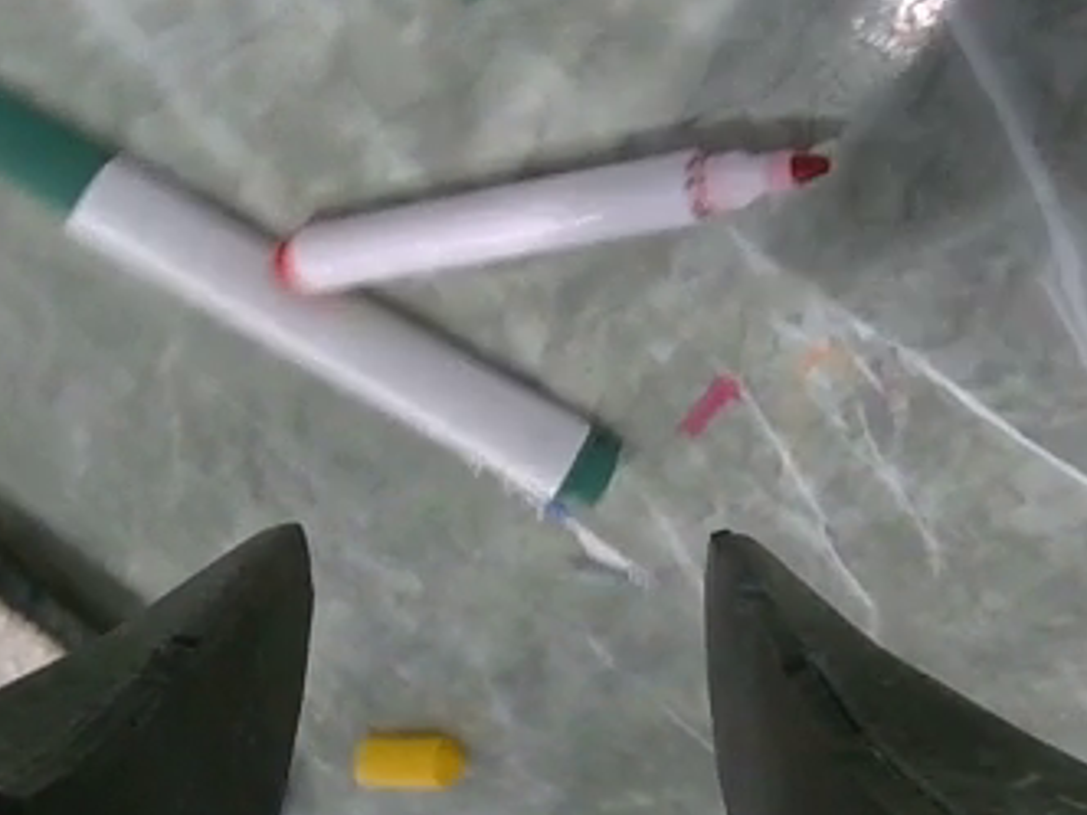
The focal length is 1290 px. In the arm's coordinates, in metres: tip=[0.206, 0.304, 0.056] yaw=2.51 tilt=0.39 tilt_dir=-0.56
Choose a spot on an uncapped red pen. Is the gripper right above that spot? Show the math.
Uncapped red pen: pixel (541, 220)
Where the gripper would land: (648, 282)
Gap right in the picture ≈ -0.012 m
Gap up in the picture ≈ 0.013 m
Picture right, in the arm's axes = (cos(yaw), sin(yaw)) = (cos(2.51), sin(2.51)) = (-0.807, 0.590)
Picture up, in the arm's axes = (-sin(yaw), cos(yaw)) = (-0.590, -0.807)
Move = gap right × picture right + gap up × picture up = -0.012 × (-0.807, 0.590) + 0.013 × (-0.590, -0.807) = (0.002, -0.018) m
Goal = tip + move = (0.206, 0.304) + (0.002, -0.018) = (0.208, 0.286) m
Length of the move = √(0.002² + (-0.018)²) = 0.018 m
Lined up (within 0.02 m)? 0.018 < 0.02, so yes
